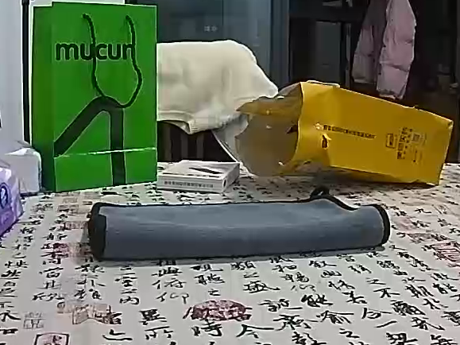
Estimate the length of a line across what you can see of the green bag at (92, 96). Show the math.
True span: about 18.7 cm
Endpoints: (31, 97), (155, 96)
Apparent span = sqrt((155 - 31)^2 + (97 - 96)^2) = 124 px
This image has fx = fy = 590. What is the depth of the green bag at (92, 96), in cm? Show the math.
Distance = focal length * true span / apparent span = 590 * 18.7 / 124 = 89.0 cm
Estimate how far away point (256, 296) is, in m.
0.465
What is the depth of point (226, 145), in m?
1.817
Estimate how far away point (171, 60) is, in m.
1.769
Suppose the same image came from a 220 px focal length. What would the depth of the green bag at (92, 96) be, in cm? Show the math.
Distance = focal length * true span / apparent span = 220 * 18.7 / 124 = 33.2 cm
